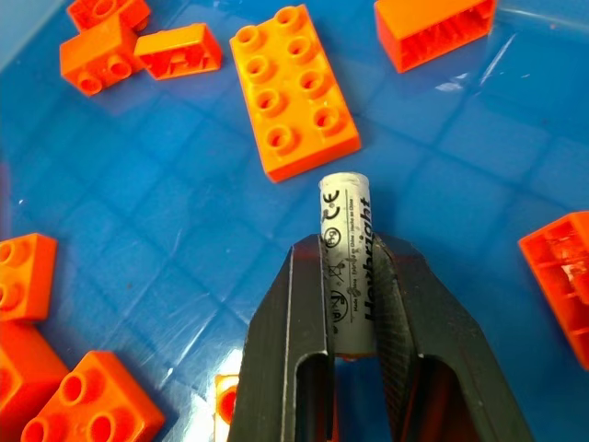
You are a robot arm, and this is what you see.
depth reading for the battery:
0.091 m.
sensor-to-pixel (25,345) distance:
0.119 m.
